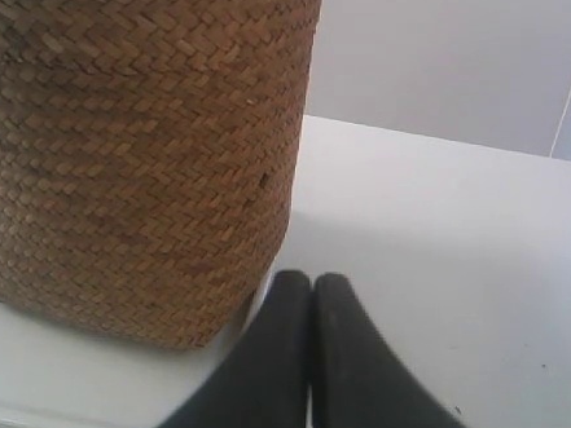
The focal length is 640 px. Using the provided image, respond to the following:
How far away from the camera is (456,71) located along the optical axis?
97.9 cm

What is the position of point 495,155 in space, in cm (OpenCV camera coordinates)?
(22.7, -6.3, 68.1)

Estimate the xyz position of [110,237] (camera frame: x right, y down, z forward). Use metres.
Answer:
(-0.088, 0.011, 0.329)

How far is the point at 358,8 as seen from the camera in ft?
3.20

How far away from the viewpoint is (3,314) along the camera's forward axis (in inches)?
15.97

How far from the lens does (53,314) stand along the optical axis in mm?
376

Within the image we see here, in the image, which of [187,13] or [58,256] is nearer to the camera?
[187,13]

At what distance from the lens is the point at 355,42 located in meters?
1.00

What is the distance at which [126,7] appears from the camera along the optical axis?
258 millimetres

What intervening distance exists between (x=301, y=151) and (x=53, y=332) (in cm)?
32.6

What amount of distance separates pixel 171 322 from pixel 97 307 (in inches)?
1.59

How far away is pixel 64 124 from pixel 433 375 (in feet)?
0.82

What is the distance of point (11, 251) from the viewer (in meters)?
0.35

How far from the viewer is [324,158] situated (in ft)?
2.10

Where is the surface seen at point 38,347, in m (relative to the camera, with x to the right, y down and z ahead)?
(-0.141, 0.075, 0.385)

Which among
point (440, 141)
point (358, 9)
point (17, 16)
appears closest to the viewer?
point (17, 16)

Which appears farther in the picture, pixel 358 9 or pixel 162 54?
pixel 358 9

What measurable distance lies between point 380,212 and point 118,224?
0.921ft

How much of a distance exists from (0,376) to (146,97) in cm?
18.3

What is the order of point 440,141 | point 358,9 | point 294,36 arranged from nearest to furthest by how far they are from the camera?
1. point 294,36
2. point 440,141
3. point 358,9

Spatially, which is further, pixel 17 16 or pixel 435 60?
pixel 435 60

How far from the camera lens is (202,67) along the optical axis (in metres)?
0.29

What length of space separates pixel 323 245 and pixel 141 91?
0.25 m
